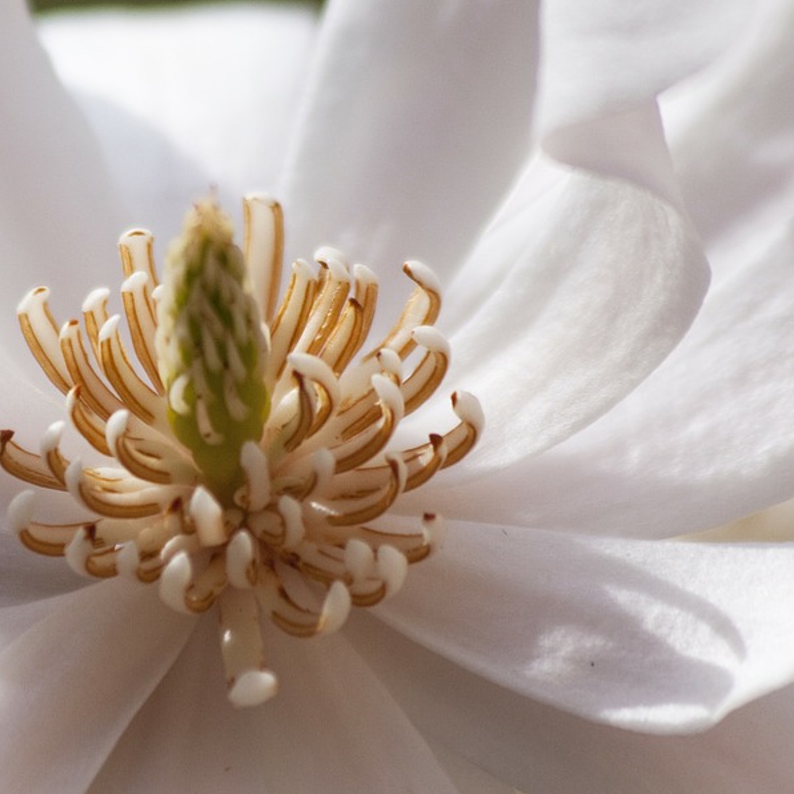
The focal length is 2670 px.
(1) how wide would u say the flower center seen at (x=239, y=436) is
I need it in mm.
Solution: 18
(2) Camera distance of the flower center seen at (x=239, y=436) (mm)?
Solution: 96
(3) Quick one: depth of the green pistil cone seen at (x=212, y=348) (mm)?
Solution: 94
